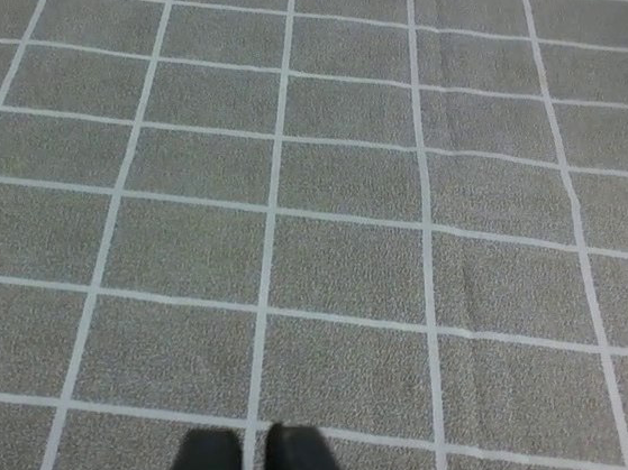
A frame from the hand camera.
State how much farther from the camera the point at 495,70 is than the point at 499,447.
128 millimetres.

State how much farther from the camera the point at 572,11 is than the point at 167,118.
88 millimetres.

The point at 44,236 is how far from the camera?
302 millimetres.

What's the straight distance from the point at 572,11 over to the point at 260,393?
248 millimetres.

